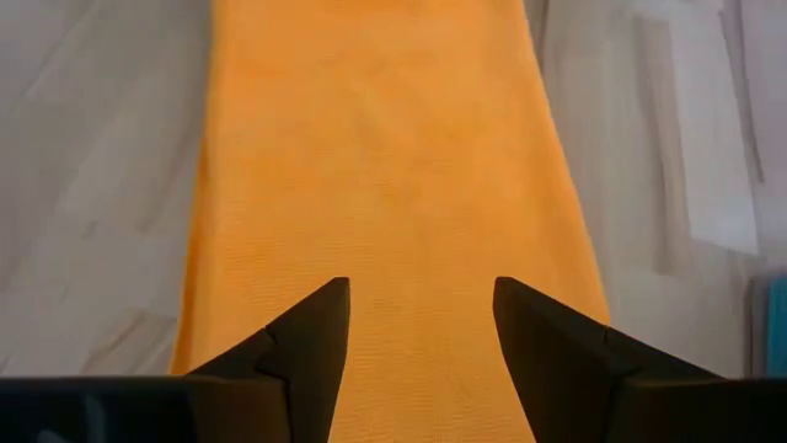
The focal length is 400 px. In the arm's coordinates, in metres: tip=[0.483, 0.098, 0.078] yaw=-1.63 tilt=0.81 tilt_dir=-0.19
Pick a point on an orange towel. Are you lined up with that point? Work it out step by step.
Orange towel: at (384, 171)
Spot straight below the gripper: (387, 340)
Gap right in the picture ≈ -0.002 m
Gap up in the picture ≈ 0.086 m
Picture right, in the arm's axes = (cos(yaw), sin(yaw)) = (cos(-1.63), sin(-1.63)) = (-0.059, -0.998)
Picture up, in the arm's axes = (-sin(yaw), cos(yaw)) = (0.998, -0.059)
Move = gap right · picture right + gap up · picture up = -0.002 · (-0.059, -0.998) + 0.086 · (0.998, -0.059) = (0.086, -0.003) m
New position = tip + move = (0.483, 0.098) + (0.086, -0.003) = (0.569, 0.095) m
Length of the move = √(0.086² + (-0.003)²) = 0.086 m
Lined up (within 0.02 m)? 0.086 ≥ 0.02, so no
